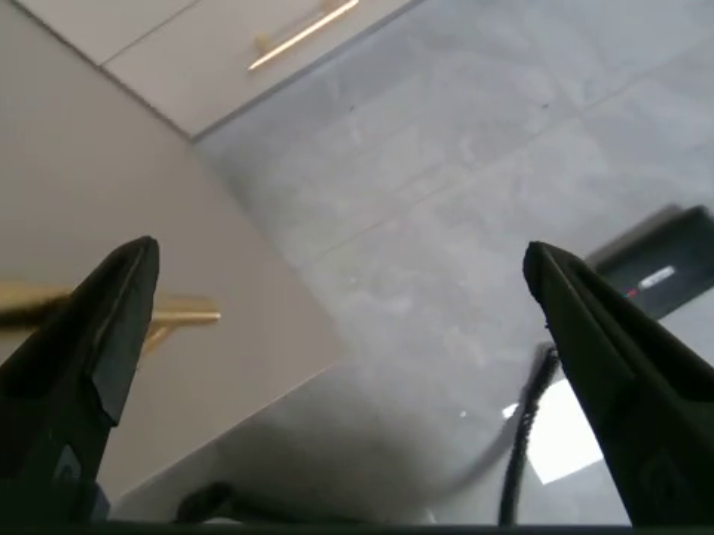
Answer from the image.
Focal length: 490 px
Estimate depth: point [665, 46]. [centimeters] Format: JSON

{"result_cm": 74}

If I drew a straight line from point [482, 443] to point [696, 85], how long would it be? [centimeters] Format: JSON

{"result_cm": 59}

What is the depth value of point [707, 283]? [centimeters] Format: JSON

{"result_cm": 66}

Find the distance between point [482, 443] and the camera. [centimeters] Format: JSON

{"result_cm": 71}

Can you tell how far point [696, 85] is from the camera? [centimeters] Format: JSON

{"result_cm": 73}

